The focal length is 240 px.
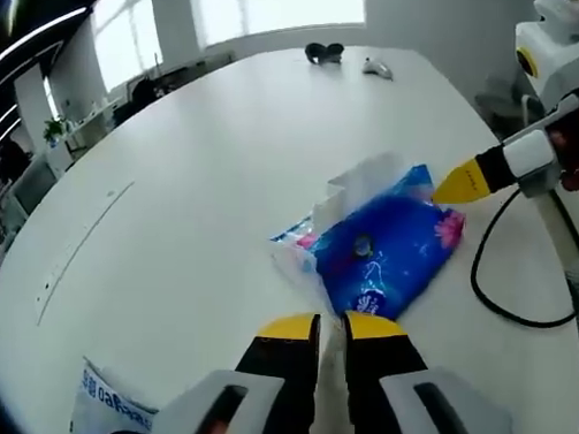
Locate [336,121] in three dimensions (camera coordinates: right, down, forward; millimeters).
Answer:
(72, -151, 360)

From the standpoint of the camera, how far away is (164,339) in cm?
15.5

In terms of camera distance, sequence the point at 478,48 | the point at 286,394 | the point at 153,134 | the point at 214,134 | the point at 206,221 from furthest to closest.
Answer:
1. the point at 478,48
2. the point at 153,134
3. the point at 214,134
4. the point at 206,221
5. the point at 286,394

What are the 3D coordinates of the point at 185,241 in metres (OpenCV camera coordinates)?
(-0.103, 0.024, 0.226)

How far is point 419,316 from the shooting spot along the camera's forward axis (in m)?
0.14

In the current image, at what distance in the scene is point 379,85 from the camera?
0.49m

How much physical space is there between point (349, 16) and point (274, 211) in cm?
219.7

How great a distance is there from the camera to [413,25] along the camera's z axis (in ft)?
4.48

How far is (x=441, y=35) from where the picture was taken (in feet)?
4.31

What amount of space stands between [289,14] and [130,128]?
1.92 meters

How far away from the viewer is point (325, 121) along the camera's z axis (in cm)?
36.6

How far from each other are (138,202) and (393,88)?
0.56 m

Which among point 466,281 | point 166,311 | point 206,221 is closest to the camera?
point 466,281

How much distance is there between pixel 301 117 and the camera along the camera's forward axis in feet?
1.28

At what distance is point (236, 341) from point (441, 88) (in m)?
0.67

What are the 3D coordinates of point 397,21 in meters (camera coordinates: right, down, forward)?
(0.830, -1.640, 1.392)

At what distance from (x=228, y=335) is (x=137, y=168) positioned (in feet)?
1.22

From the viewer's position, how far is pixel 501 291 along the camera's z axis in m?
0.12

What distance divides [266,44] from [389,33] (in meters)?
1.15

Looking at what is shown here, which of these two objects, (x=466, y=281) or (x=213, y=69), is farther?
(x=213, y=69)

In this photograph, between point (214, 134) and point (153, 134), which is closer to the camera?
point (214, 134)

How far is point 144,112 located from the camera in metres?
0.79

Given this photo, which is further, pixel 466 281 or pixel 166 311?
pixel 166 311
